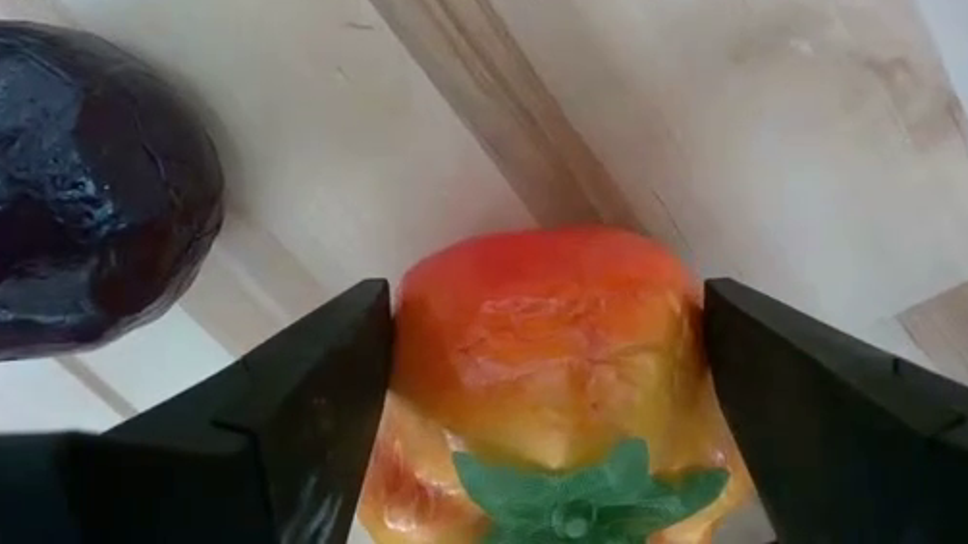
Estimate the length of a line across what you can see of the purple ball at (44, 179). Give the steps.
Real size ≈ 5.7 cm
Edge pixels: (44, 24), (44, 355)
Size in pixels = 355 - 24 = 331 px
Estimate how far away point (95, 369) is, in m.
0.174
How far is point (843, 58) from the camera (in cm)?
12.3
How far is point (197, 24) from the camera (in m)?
0.130
